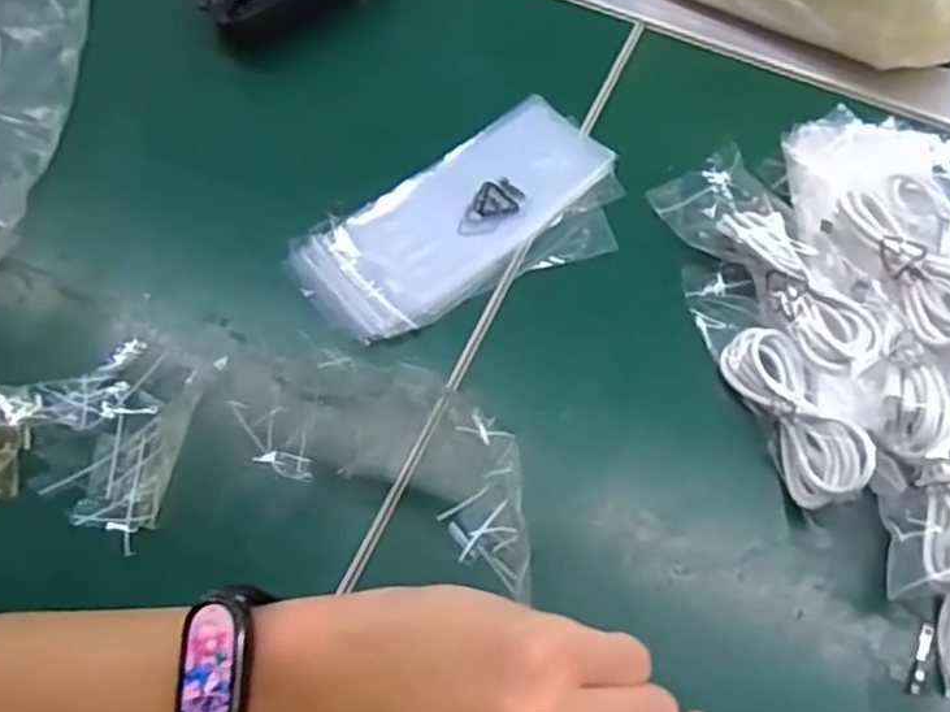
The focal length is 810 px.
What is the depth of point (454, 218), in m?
0.42
